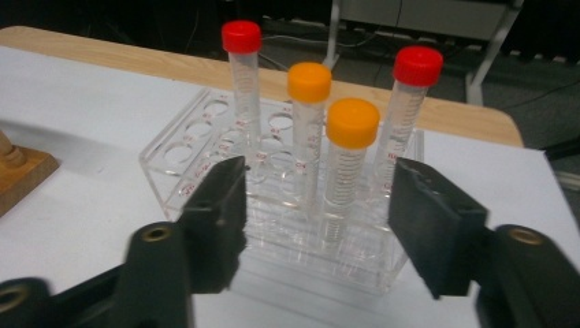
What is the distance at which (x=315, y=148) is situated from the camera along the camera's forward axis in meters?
0.165

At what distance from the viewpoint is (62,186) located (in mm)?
245

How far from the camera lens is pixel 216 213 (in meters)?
0.069

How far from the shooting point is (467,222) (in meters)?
0.067

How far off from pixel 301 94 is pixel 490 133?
0.965 feet

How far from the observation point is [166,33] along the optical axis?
1429mm

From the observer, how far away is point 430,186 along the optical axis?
81 mm

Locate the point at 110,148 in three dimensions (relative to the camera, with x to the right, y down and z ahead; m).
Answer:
(-0.168, -0.014, 0.278)

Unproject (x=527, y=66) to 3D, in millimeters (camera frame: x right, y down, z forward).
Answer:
(1367, -559, 1695)

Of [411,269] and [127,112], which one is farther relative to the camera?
[127,112]

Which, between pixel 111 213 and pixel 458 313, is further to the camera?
pixel 111 213

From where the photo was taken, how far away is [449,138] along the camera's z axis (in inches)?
11.64

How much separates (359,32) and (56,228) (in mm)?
2020

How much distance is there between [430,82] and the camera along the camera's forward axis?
13.8 cm

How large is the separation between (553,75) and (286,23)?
160.0 centimetres

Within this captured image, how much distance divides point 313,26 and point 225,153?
6.844ft

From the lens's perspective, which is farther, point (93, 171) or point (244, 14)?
point (244, 14)

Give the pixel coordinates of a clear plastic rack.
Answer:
[205,146]
